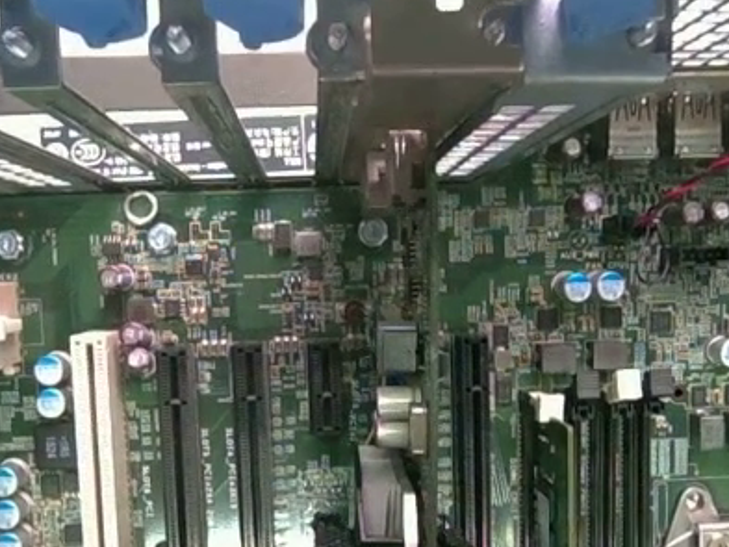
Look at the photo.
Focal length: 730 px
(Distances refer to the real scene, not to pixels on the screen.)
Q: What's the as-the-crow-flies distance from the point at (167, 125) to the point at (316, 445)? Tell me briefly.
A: It comes to 9.8 cm.
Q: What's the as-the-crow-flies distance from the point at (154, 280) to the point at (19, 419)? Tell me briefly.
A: It comes to 5.4 cm.
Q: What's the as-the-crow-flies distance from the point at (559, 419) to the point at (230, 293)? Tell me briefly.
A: It comes to 9.5 cm.
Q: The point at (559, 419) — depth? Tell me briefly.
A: Estimated at 19.1 cm.
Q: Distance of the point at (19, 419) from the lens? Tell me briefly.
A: 19.9 cm or so.
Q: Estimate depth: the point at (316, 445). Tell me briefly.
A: 20.5 cm, roughly.
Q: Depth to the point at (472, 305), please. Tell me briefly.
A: It's about 20.9 cm away.
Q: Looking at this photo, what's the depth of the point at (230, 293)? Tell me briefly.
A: The depth is 20.4 cm.
